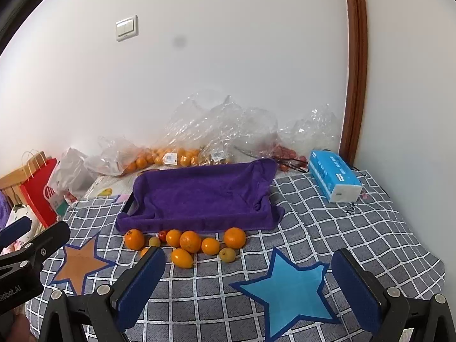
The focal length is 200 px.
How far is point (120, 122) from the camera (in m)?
0.587
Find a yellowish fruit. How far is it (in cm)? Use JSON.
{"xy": [228, 255], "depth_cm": 31.5}
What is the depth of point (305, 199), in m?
0.444
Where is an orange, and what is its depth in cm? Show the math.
Position in the image: (235, 237)
Endpoints: (223, 238), (245, 238)
Span in pixels = 245 - 223 = 22 px
Actual span ~ 4.0 cm
Depth = focal length * actual span / span in pixels = 200 * 4.0 / 22 = 36.4 cm
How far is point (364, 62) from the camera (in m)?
0.474
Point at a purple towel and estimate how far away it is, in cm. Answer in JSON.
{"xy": [205, 199], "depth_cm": 45.9}
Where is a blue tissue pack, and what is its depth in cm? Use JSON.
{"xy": [339, 184], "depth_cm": 40.0}
